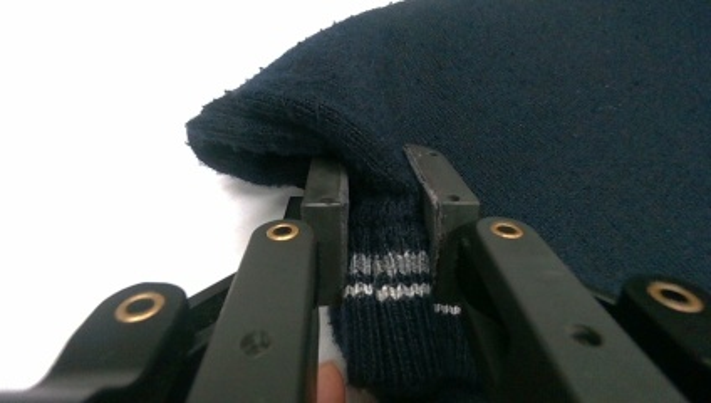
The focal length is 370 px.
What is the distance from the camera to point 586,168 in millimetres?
127

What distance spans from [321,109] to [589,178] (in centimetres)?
9.6

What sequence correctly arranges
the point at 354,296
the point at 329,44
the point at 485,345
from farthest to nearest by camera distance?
1. the point at 329,44
2. the point at 354,296
3. the point at 485,345

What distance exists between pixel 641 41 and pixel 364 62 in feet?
0.442

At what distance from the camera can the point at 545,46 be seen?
0.505ft

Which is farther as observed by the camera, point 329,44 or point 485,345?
point 329,44

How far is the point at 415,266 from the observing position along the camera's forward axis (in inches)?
3.63

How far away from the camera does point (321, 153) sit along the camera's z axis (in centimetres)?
10.3

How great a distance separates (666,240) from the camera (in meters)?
0.110

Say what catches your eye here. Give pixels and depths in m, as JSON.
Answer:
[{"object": "striped knit", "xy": [388, 277], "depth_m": 0.092}]

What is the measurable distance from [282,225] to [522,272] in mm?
49

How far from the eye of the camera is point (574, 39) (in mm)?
159

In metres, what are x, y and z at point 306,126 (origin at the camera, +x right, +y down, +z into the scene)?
(-0.013, -0.020, 0.098)

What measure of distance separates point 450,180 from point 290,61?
0.061 metres

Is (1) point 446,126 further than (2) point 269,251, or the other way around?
(1) point 446,126

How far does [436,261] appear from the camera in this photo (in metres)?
0.087

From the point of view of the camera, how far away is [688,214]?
117mm

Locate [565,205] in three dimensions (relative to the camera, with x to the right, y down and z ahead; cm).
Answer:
(6.8, 0.1, 11.7)
